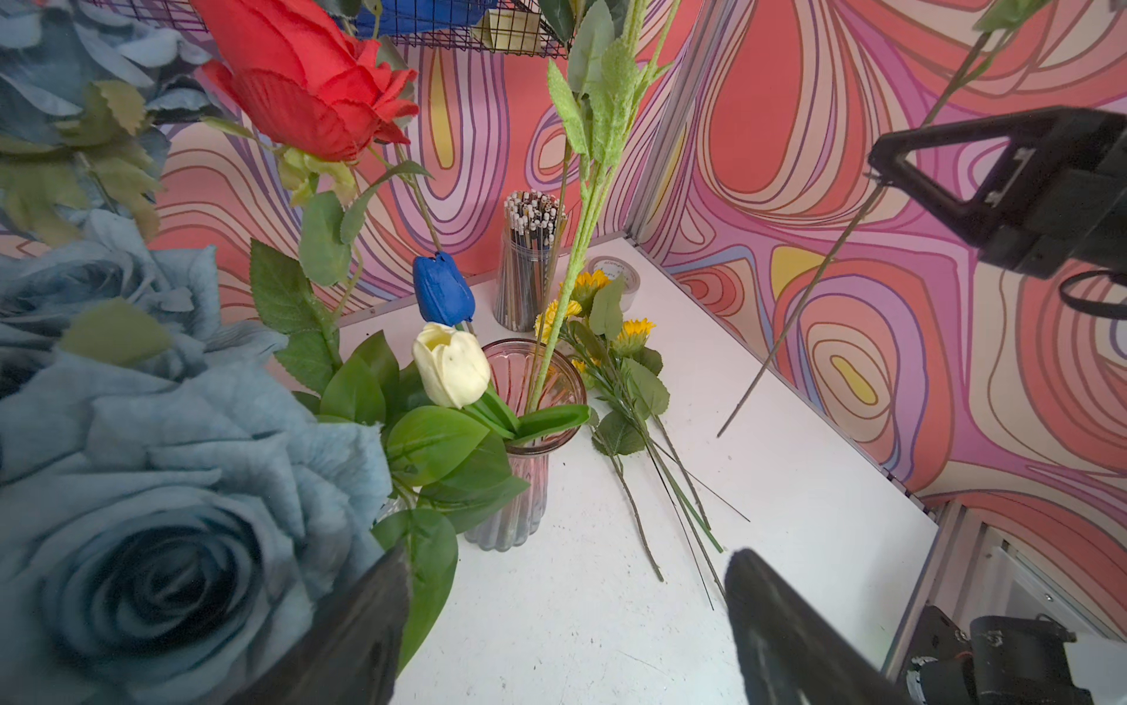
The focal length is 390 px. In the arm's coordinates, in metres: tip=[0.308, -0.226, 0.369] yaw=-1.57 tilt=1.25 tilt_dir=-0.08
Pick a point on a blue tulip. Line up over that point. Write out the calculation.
Blue tulip: at (448, 304)
Spot straight below the gripper: (471, 704)
Offset right in the picture ≈ -0.056 m
Offset up in the picture ≈ 0.147 m
Picture right, in the arm's axes = (cos(yaw), sin(yaw)) = (cos(-1.57), sin(-1.57)) = (0.001, -1.000)
Picture up, in the arm's axes = (-sin(yaw), cos(yaw)) = (1.000, 0.001)
Move = offset right × picture right + offset up × picture up = -0.056 × (0.001, -1.000) + 0.147 × (1.000, 0.001) = (0.147, 0.056) m
New position = tip + move = (0.308, -0.226) + (0.147, 0.056) = (0.455, -0.170) m
Length of the move = √(0.147² + 0.056²) = 0.157 m
Lined up to begin with (within 0.02 m)? 0.157 ≥ 0.02, so no
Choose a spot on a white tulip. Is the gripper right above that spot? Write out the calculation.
White tulip: at (448, 353)
Spot straight below the gripper: (471, 704)
Offset right in the picture ≈ -0.046 m
Offset up in the picture ≈ 0.094 m
Picture right, in the arm's axes = (cos(yaw), sin(yaw)) = (cos(-1.57), sin(-1.57)) = (0.001, -1.000)
Picture up, in the arm's axes = (-sin(yaw), cos(yaw)) = (1.000, 0.001)
Move = offset right × picture right + offset up × picture up = -0.046 × (0.001, -1.000) + 0.094 × (1.000, 0.001) = (0.094, 0.046) m
New position = tip + move = (0.308, -0.226) + (0.094, 0.046) = (0.402, -0.180) m
Length of the move = √(0.094² + 0.046²) = 0.105 m
Lined up (within 0.02 m)? 0.105 ≥ 0.02, so no
